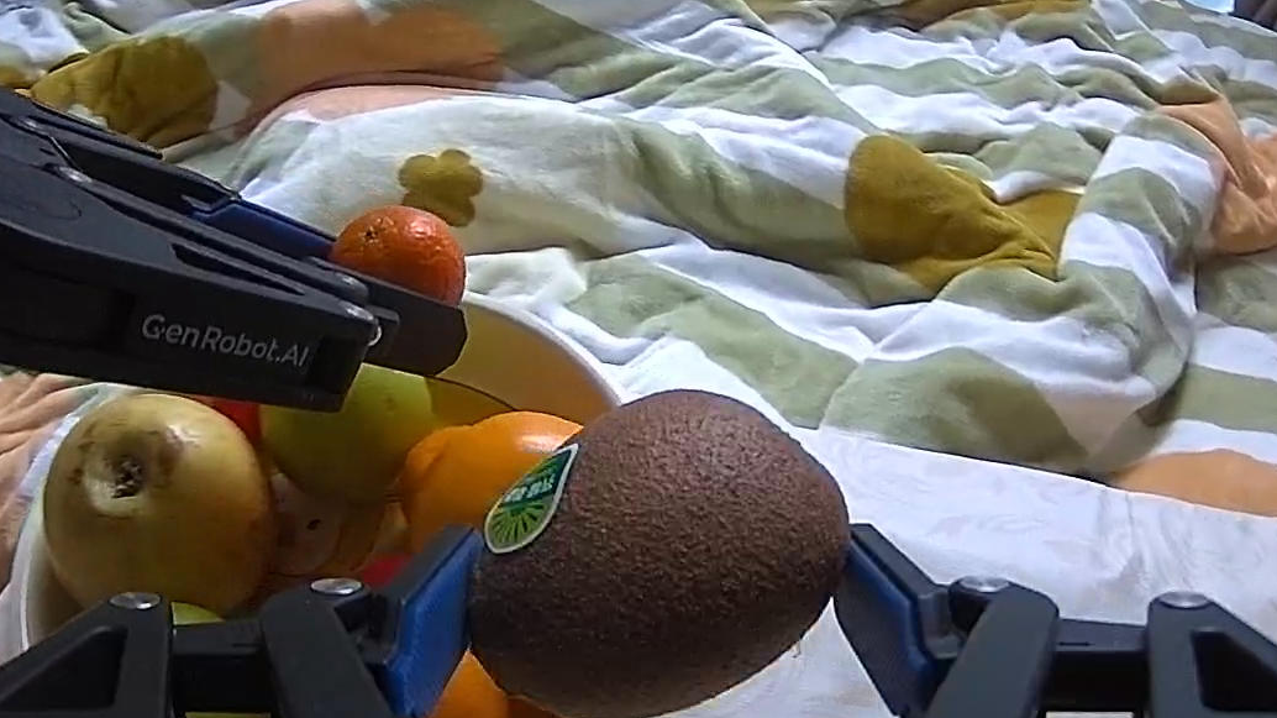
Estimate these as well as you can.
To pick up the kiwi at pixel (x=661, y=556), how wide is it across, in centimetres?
5.4 cm
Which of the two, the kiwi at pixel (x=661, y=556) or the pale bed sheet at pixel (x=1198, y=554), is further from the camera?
the pale bed sheet
